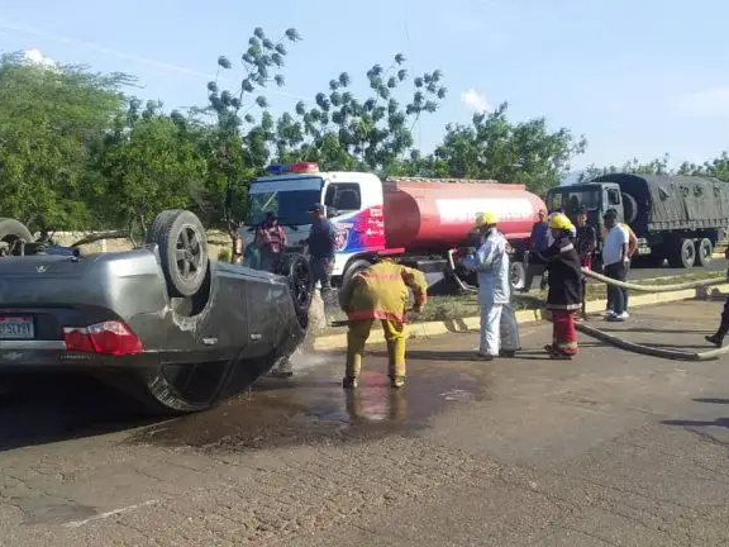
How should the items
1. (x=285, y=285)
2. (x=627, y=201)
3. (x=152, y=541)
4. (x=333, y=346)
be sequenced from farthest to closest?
(x=627, y=201) > (x=333, y=346) > (x=285, y=285) > (x=152, y=541)

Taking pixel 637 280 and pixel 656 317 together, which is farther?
pixel 637 280

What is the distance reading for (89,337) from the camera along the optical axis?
5570 millimetres

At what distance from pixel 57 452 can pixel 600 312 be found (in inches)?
420

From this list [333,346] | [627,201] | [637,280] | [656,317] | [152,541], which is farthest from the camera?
[627,201]

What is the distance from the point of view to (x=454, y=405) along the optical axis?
7.53 metres

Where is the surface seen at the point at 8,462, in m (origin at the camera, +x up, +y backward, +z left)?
(-1.29, -5.78, 2.42)

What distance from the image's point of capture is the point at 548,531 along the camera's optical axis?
451 cm

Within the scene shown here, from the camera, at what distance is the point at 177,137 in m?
23.8

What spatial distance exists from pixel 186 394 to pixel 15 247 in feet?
6.20

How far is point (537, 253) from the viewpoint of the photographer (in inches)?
423

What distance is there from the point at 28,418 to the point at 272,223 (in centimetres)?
705

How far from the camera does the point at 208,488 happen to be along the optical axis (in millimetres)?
5193

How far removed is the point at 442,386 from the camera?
27.5ft

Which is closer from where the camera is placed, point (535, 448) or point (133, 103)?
point (535, 448)

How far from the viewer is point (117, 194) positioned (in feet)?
66.9

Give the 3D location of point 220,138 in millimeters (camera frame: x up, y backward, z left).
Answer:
(3962, -25183, 4223)

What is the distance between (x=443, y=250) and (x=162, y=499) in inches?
521

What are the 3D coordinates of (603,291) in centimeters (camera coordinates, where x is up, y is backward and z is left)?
(-37, -1743, -479)

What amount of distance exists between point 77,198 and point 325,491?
18655mm

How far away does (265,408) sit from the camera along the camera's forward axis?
739cm

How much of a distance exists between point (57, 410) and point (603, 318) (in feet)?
30.3

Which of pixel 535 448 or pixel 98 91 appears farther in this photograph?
pixel 98 91
